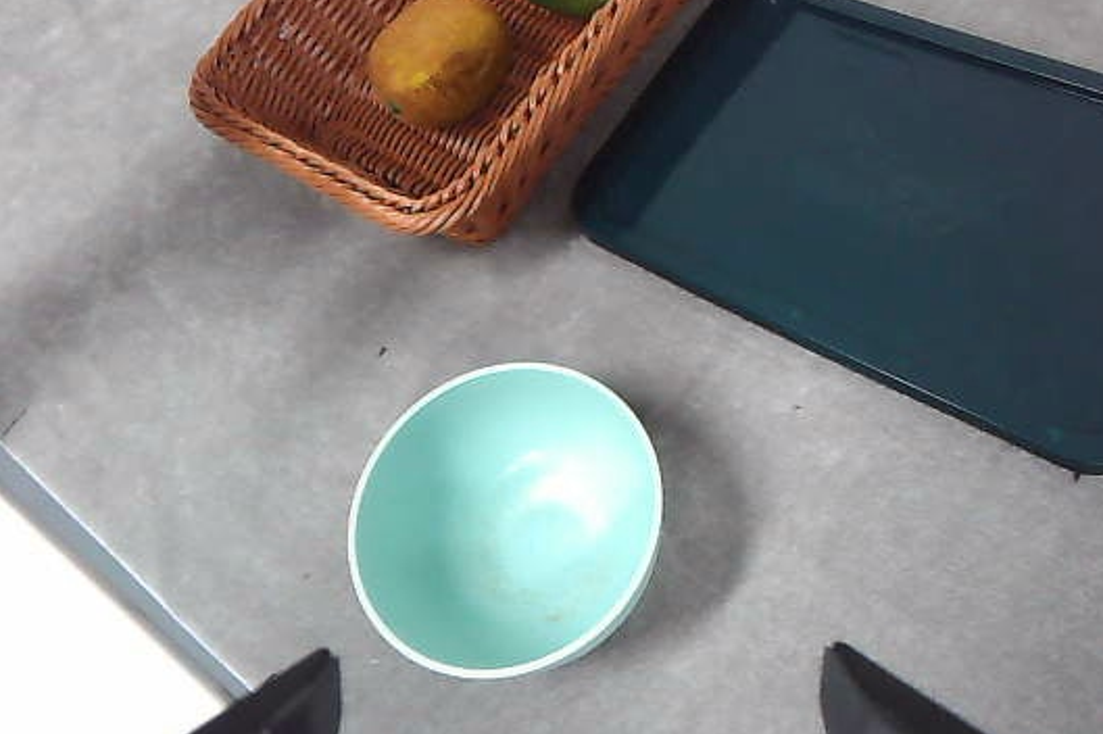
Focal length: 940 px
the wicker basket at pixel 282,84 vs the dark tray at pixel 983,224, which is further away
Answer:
the wicker basket
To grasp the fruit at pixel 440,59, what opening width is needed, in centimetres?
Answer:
6.8 centimetres
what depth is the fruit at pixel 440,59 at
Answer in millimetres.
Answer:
448 millimetres
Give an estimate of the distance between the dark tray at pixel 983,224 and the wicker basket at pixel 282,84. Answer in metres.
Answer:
0.355 metres
